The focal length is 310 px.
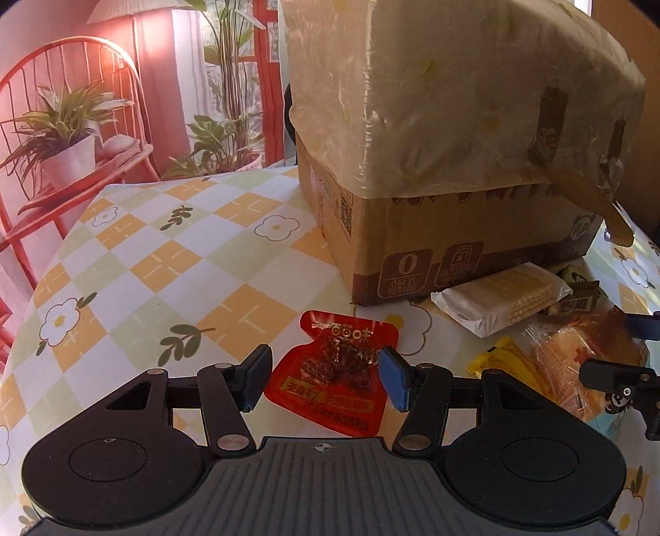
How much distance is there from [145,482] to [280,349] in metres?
0.159

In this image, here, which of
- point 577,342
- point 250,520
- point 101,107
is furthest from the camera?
point 101,107

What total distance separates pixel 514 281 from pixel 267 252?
0.680 feet

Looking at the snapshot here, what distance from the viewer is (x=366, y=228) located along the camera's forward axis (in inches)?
6.67

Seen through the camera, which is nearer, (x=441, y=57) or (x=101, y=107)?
(x=441, y=57)

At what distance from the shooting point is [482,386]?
0.273 ft

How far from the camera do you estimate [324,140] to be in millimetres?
178

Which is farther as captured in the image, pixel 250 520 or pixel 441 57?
pixel 441 57

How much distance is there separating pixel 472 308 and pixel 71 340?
0.320 metres

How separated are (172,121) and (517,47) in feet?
2.589

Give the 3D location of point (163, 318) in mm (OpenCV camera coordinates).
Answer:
(-124, 32, 217)

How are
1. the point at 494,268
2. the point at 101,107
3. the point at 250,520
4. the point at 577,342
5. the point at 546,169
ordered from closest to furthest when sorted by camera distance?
the point at 250,520 < the point at 577,342 < the point at 546,169 < the point at 494,268 < the point at 101,107

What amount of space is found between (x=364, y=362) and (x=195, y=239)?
0.207 metres

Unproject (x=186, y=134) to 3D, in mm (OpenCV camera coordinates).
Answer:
(-369, -387, 710)

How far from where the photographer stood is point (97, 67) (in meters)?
0.403

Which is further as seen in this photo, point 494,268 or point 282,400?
point 494,268

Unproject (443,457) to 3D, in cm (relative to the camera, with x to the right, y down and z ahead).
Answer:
(2.6, 3.9, 5.5)

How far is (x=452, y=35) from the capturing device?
0.096 meters

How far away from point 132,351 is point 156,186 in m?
0.280

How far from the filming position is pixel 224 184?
36.5 cm

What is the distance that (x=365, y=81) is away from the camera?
114 millimetres

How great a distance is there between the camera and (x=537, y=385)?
0.152 meters

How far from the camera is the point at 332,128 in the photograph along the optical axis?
162mm
